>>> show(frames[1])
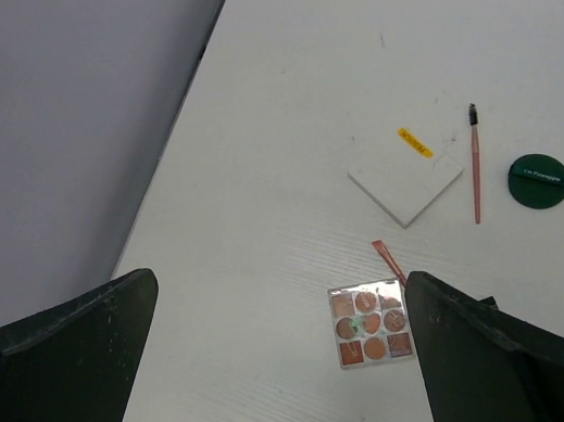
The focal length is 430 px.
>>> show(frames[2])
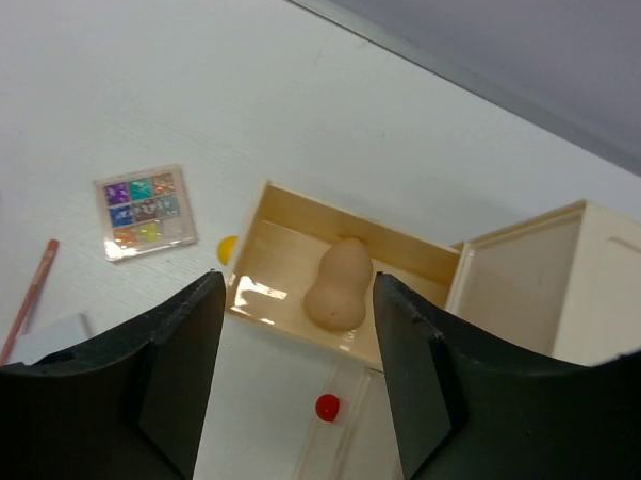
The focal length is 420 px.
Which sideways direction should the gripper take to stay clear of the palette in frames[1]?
left
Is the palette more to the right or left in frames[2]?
left
